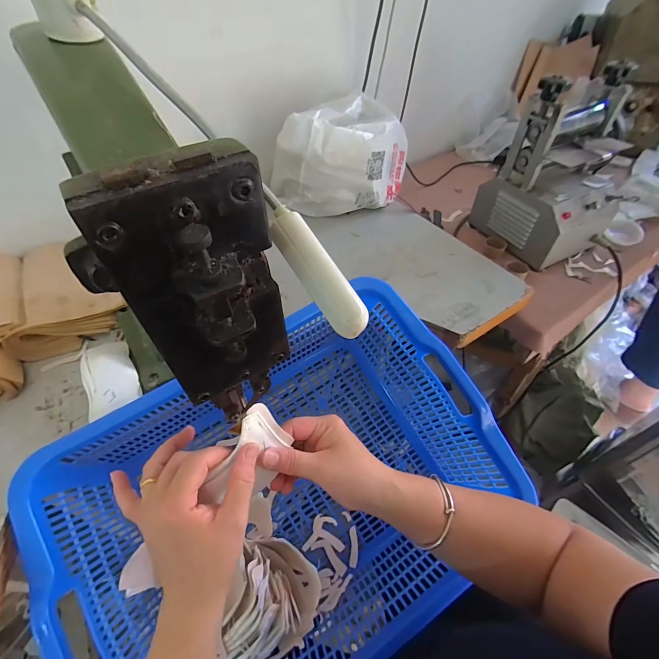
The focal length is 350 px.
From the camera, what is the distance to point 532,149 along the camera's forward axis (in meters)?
0.614

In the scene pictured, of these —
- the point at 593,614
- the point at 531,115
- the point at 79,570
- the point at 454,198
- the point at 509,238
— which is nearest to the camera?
the point at 593,614

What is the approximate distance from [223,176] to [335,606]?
55.5cm

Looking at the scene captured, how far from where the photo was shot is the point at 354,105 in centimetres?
65.2

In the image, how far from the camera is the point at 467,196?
87.0 cm

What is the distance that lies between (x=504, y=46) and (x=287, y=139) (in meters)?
0.905

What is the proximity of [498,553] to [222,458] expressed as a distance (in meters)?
0.260

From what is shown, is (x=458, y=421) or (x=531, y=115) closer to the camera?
(x=458, y=421)

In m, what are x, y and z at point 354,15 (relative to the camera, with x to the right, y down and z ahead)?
(0.049, -0.612, 0.675)

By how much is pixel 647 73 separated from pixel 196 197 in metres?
1.362

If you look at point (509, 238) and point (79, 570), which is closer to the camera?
point (79, 570)

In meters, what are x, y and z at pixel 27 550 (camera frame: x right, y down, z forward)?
(-0.321, 0.235, 0.368)

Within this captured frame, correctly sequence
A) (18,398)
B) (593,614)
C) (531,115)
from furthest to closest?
(531,115), (18,398), (593,614)

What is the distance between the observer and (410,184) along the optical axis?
0.912 meters

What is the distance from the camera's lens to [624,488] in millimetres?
773

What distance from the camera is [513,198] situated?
26.69 inches

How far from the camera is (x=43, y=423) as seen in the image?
1.470 ft

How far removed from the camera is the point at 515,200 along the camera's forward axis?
0.675m

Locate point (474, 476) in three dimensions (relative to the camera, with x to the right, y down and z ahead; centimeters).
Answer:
(21.9, 22.2, 52.1)

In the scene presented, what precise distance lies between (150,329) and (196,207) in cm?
6.9

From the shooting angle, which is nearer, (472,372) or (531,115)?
(531,115)

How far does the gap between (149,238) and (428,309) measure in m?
0.479

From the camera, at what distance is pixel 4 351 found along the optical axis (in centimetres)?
48.1
